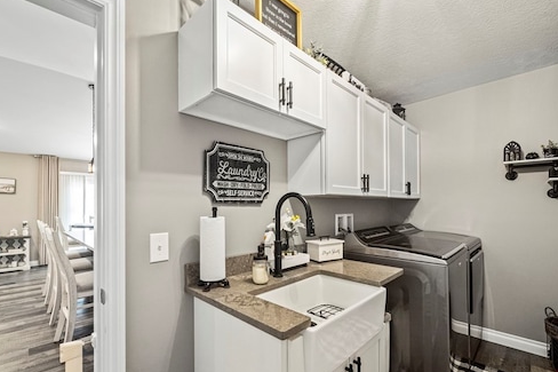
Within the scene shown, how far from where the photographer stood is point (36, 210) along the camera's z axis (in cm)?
573

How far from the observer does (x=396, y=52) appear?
2075mm

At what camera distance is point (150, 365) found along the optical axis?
1107 millimetres

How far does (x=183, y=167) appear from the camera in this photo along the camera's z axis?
131 cm

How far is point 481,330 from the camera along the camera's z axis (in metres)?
2.37

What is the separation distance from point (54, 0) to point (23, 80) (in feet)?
6.86

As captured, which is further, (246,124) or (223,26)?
(246,124)

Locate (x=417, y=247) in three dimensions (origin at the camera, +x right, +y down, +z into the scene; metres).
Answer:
(0.98, 0.44, 1.84)

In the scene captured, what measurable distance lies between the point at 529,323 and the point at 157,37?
137 inches

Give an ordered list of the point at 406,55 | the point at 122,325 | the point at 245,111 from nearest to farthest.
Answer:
the point at 122,325, the point at 245,111, the point at 406,55

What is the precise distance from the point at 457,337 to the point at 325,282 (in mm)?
913

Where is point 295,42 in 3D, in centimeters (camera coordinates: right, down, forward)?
(9, -78, 155)

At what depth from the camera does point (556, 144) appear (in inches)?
89.1

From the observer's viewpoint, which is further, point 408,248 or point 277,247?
point 408,248

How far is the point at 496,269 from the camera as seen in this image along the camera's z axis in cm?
244

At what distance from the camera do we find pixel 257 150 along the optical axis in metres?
1.66

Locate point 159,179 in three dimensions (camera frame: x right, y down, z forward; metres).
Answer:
(-0.54, -0.02, 1.22)

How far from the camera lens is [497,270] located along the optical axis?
95.9 inches

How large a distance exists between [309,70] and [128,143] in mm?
1015

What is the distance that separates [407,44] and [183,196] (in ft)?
6.09

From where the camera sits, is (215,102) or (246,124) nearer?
(215,102)

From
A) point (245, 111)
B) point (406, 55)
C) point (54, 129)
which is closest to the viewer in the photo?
point (245, 111)

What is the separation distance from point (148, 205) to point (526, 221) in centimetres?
301
